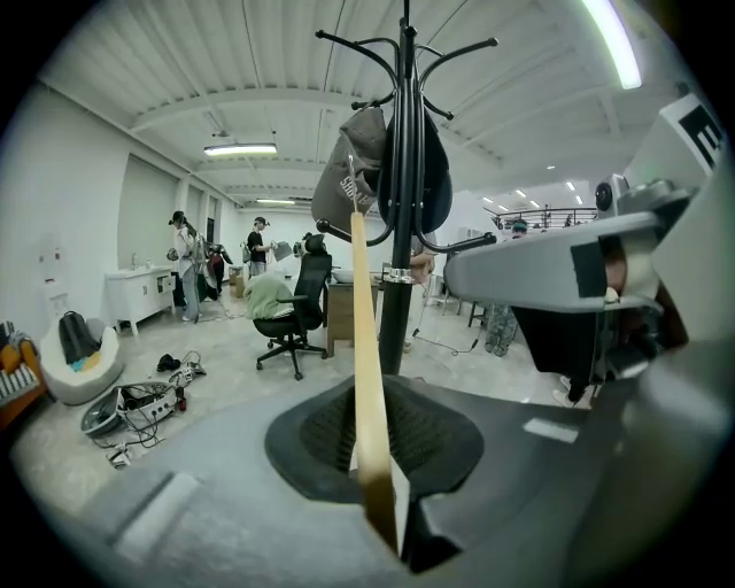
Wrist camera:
(1) Is the spot at pixel x=250, y=298 nearer to the point the photo was taken from than the spot at pixel x=286, y=167? Yes or no?
Solution: yes
(2) The spot at pixel x=303, y=134 — depth, in m? Round it.
Solution: 2.2 m
(3) I'm trying to figure out if the spot at pixel x=341, y=306 or the spot at pixel x=263, y=151 is closer to the camera. Which?
Solution: the spot at pixel x=341, y=306
